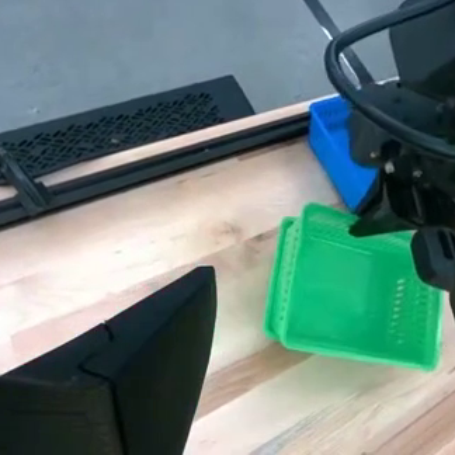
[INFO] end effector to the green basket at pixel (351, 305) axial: 11.0in.
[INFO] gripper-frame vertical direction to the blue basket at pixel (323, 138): Down.
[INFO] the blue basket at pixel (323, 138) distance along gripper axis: 15.8in.
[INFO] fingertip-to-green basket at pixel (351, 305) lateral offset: Right: 1.8in.
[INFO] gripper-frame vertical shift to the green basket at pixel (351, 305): Down: 7.1in.
